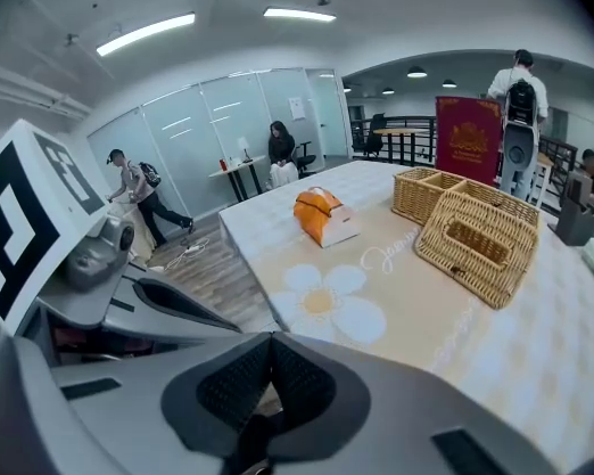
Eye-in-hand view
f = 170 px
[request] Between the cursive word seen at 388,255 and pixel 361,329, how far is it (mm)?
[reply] 147 mm.
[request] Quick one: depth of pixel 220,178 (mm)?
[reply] 2843 mm.
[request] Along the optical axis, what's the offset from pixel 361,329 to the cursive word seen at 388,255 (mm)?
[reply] 96 mm.
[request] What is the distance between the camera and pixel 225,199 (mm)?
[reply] 3017 mm.
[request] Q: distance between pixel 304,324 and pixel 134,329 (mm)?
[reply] 184 mm.
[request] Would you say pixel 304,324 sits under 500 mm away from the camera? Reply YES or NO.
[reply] YES.
